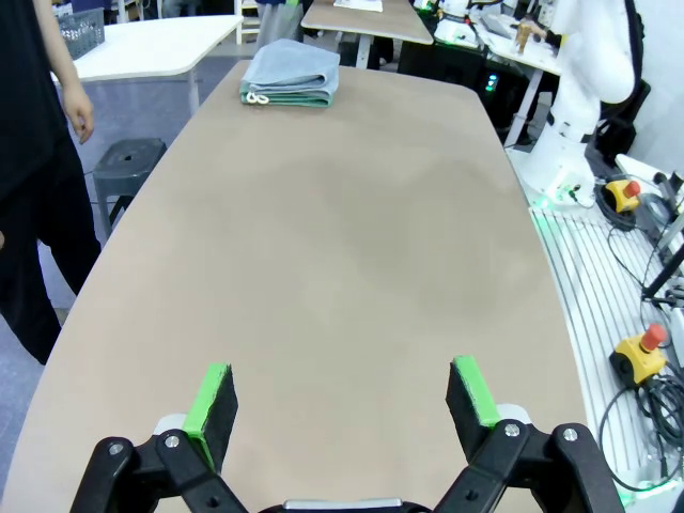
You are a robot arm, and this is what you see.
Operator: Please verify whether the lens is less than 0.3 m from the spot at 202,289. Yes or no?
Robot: No
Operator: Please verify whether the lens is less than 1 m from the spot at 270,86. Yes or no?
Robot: Yes
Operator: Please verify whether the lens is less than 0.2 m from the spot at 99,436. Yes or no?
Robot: No
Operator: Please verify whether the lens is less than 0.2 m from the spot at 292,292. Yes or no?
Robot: No
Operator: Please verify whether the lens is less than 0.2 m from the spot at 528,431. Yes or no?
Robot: Yes
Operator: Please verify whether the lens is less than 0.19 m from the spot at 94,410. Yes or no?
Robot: No
